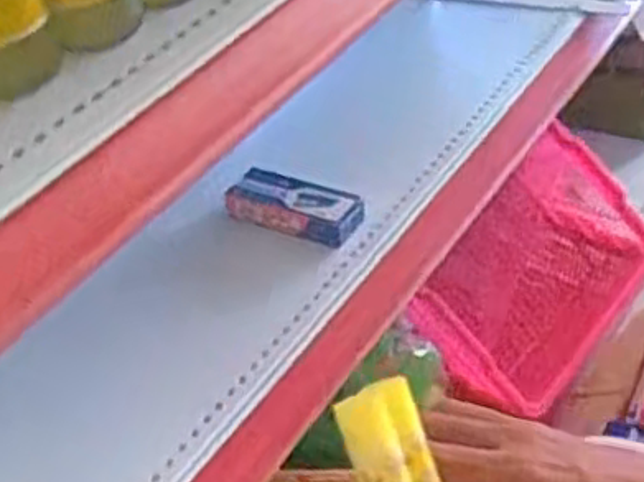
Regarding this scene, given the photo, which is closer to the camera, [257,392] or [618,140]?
[257,392]

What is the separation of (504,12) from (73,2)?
0.623 meters

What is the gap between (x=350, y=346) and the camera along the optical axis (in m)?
0.807

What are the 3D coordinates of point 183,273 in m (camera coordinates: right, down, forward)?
(-0.100, 0.024, 0.690)

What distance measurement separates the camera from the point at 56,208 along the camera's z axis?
422 mm

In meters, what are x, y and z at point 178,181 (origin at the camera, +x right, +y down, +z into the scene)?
(-0.068, -0.028, 0.456)

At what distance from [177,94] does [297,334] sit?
23.8 centimetres

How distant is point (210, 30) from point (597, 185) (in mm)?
660

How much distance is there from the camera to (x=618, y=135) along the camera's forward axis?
4.568 ft

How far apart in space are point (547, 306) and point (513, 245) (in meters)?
0.078

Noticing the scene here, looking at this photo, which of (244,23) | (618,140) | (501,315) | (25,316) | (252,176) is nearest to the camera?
(25,316)

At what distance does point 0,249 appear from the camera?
15.75 inches

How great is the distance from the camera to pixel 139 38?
0.484 m

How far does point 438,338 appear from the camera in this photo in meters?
0.904

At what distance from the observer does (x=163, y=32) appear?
49.2 centimetres

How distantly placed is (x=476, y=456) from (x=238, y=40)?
9.98 inches

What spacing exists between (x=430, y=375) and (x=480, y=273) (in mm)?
165

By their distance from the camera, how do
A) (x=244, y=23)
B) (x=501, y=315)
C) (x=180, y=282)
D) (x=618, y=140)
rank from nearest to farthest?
(x=244, y=23) → (x=180, y=282) → (x=501, y=315) → (x=618, y=140)

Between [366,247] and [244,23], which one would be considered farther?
[366,247]

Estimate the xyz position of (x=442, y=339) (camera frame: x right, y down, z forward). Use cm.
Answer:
(11.5, 9.5, 90.5)

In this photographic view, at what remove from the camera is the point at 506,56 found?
101.5cm

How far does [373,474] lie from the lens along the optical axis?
347 mm

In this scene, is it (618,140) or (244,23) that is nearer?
(244,23)
